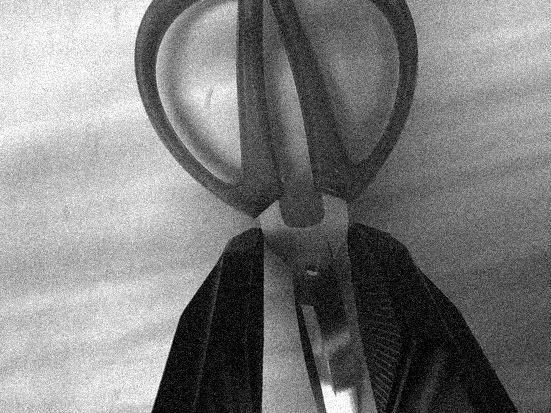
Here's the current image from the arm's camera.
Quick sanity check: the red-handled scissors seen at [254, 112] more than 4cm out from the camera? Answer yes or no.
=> Yes.
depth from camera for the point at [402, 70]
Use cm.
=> 9.6cm.
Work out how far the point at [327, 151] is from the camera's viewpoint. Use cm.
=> 9.5cm, roughly.
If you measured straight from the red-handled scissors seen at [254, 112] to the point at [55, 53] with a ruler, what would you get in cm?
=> Just about 7.0cm.
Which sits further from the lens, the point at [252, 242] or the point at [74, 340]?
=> The point at [74, 340] lies farther out.
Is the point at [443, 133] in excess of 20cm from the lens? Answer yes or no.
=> No.
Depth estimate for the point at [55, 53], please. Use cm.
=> 10.6cm.
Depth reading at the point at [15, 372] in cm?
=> Around 11.3cm.
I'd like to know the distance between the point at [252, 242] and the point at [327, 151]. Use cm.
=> 3.3cm
